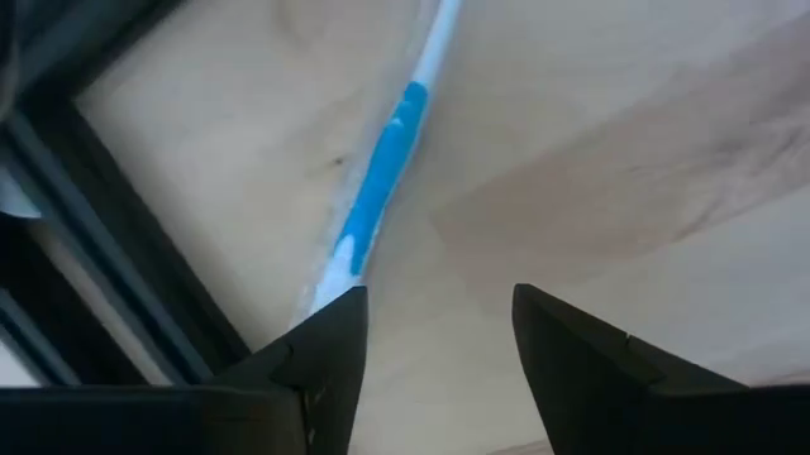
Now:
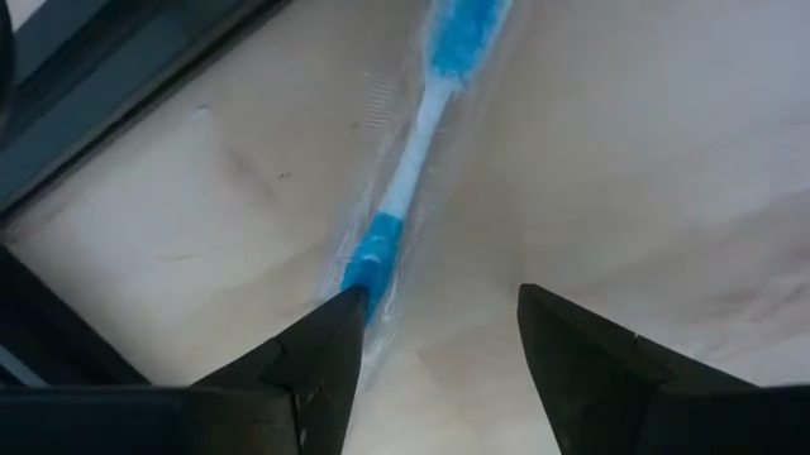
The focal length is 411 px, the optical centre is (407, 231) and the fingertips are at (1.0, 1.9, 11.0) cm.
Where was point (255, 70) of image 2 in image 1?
out of view
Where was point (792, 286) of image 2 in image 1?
[788, 132]
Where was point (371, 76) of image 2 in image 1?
out of view
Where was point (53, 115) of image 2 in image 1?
out of view
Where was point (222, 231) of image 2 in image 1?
[270, 92]
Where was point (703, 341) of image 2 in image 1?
[701, 199]
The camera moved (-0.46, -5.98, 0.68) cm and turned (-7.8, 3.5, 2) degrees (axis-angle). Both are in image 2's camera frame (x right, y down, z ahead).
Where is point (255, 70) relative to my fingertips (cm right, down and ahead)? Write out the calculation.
Same point in image 1: out of view, so can't triangulate
Depth ≈ 9.2 cm
Right of the camera = (x − centre x) × depth ÷ focal length = (255 − 407) × 9.2 ÷ 411 = -3.4 cm
Down from the camera = (y − centre y) × depth ÷ focal length = (70 − 231) × 9.2 ÷ 411 = -3.6 cm
From the fingertips = (right, down, depth) − fingertips = (-3.4, -3.6, 9.2) − (1.0, 1.9, 11.0) = (-4.4, -5.5, -1.8) cm
Between the fingers? no
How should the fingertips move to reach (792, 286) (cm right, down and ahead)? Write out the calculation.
Same point in image 1: (788, 132)
Lens distortion: small
With the camera's turn undone = (788, 132) rotated by (7.8, -3.5, -2) degrees = (755, 65)
Disparity in y = 65 − 286 = -221 px
Pixels from centre = 65 − 231 = -166 px
Depth = (focal length × move down − pixels from centre × move ahead) ÷ disparity = (411 × (-5.98) − (-166) × 0.68) ÷ (-221) = (-2457.78 − (-112.88)) ÷ (-221) = -2344.9 ÷ (-221) = 10.6 cm
Right of the camera ≈ 10.1 cm
Down from the camera ≈ 1.4 cm
From the fingertips = (right, down, depth) − fingertips = (10.1, 1.4, 10.6) − (1.0, 1.9, 11.0) = (9.1, -0.5, -0.4) cm
Between the fingers? no
